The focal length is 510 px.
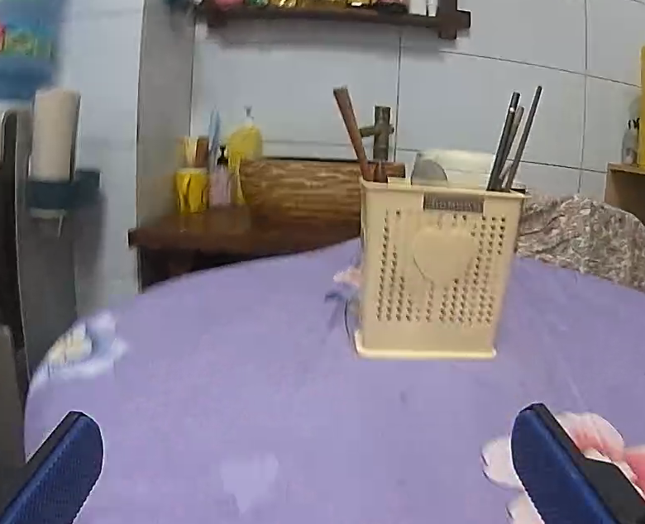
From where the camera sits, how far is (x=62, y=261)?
1.023m

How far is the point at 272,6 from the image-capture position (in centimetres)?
123.9

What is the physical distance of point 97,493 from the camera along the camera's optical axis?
0.242 meters

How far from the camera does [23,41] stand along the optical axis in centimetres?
80.1

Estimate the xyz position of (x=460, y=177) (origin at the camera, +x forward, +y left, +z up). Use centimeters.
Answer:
(94.1, -26.4, 16.2)

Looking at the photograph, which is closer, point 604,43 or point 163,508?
point 163,508

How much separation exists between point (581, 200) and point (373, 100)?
0.659 m

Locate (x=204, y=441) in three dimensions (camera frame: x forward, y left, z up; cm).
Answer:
(30.6, 7.5, -11.5)

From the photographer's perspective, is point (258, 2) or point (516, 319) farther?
point (258, 2)

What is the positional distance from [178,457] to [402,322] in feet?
0.768

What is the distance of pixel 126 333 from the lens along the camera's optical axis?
458 millimetres

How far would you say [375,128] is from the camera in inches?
51.23

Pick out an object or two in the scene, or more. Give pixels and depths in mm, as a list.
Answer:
- purple flowered cloth (308, 498): 260 mm
- sink counter (241, 226): 1086 mm
- cream perforated utensil holder (436, 275): 432 mm

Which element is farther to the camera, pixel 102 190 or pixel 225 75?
pixel 225 75

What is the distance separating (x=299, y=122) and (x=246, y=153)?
0.606 ft

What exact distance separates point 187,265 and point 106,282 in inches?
8.89

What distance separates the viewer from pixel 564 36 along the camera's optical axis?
4.314 feet

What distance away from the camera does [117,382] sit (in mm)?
368
